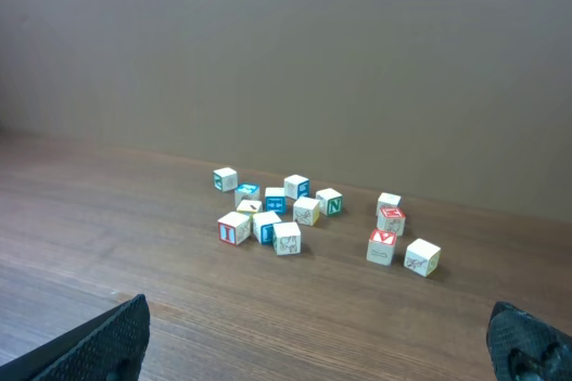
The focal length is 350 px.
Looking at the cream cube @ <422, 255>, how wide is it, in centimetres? ~4 cm
